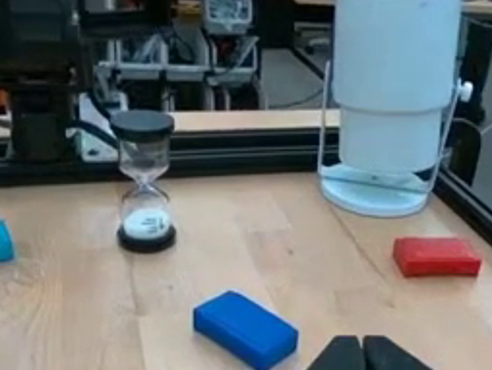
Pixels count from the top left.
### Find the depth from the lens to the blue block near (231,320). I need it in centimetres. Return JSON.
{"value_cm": 39.8}

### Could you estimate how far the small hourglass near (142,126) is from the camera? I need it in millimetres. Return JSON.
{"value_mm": 449}

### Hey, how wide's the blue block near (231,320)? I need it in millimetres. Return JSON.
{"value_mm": 36}

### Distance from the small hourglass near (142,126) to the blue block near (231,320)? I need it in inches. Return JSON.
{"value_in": 6.3}

